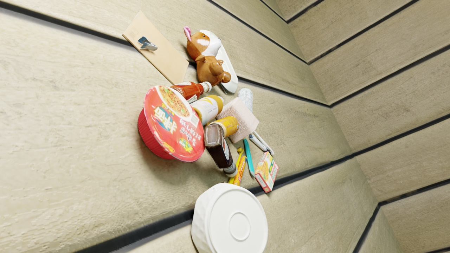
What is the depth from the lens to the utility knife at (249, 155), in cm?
107.1
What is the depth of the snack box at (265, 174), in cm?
111.3
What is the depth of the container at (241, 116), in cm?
103.8
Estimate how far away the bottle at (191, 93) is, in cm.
91.7
